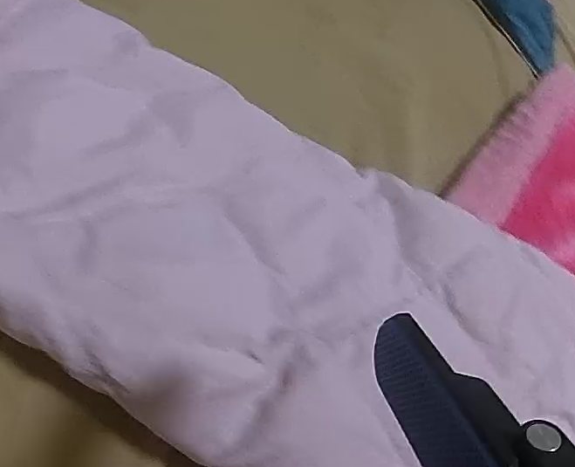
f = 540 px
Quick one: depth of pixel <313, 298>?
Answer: 201 millimetres
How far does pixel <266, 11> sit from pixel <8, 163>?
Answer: 225 millimetres
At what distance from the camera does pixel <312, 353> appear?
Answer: 188 millimetres
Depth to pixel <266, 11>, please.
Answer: 339 millimetres
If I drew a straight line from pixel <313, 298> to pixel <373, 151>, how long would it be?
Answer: 156 millimetres
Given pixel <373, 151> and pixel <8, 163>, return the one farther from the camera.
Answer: Pixel <373, 151>
